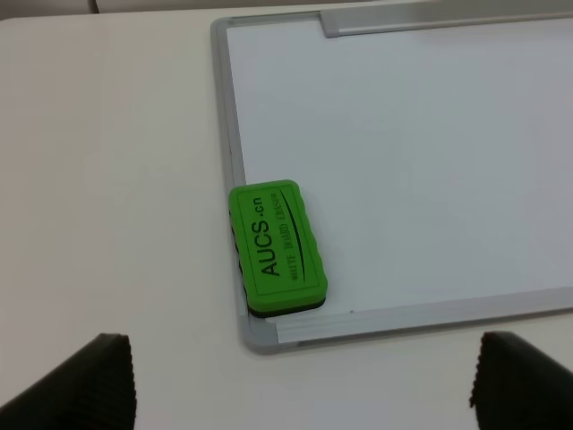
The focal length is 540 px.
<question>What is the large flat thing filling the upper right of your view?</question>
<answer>It's a whiteboard with a grey frame.</answer>
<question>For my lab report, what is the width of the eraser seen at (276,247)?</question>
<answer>about 6.0 cm</answer>
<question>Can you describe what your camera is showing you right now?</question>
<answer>I'm looking down at a whiteboard with a grey frame lying on a pale surface. A green whiteboard eraser with black lettering rests on the board's lower left corner area. Dark shapes, probably parts of my gripper, show at the bottom left and bottom right of the view.</answer>
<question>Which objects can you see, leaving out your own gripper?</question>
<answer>A whiteboard and a green eraser on a pale surface.</answer>
